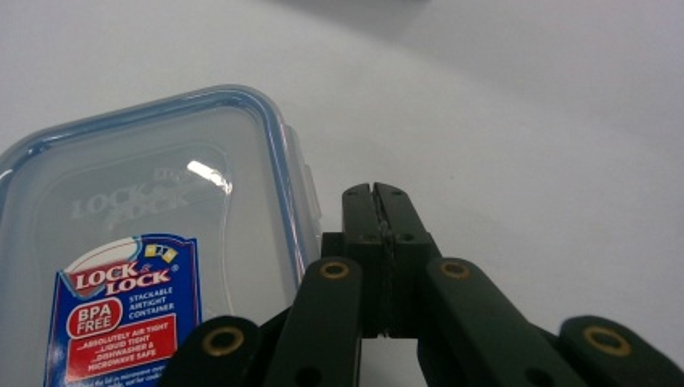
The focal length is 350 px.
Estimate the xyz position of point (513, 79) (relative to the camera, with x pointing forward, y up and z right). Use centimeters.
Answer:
(17.1, 5.5, 8.4)

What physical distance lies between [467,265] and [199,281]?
0.304 ft

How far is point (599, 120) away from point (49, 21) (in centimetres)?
30.7

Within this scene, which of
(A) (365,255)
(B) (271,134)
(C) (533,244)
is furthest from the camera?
(B) (271,134)

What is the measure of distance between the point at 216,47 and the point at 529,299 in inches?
7.64

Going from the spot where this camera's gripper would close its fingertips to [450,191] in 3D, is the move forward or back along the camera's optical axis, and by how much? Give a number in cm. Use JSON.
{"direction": "forward", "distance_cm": 3.7}

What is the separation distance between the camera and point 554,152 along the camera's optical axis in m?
0.15

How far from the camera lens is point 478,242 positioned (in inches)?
5.50

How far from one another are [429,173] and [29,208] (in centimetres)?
17.2

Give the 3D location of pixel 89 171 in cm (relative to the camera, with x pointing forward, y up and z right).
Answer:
(15.8, 1.0, -11.4)

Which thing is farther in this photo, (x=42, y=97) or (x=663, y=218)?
(x=42, y=97)

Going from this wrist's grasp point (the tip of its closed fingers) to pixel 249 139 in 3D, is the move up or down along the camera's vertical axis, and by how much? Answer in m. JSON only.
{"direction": "up", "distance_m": 0.031}

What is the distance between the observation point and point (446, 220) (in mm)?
144

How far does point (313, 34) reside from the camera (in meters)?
0.19

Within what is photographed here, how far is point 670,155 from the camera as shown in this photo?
150mm

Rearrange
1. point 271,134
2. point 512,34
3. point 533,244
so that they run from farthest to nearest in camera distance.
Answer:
point 512,34 > point 271,134 > point 533,244

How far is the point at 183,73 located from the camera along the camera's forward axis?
0.19 m

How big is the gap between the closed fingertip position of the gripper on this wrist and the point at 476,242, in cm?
5.5

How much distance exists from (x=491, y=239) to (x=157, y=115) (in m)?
0.16

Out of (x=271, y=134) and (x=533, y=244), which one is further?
(x=271, y=134)

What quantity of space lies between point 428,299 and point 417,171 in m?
0.09

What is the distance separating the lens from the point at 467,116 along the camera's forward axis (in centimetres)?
16.4

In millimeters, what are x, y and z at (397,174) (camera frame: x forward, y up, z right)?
(154, 8, 25)

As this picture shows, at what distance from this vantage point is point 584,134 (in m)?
0.16

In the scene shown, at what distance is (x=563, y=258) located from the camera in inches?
5.33

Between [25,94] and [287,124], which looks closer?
[287,124]

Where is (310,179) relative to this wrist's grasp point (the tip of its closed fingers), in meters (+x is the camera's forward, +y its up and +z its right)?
(0.042, 0.012, -0.022)
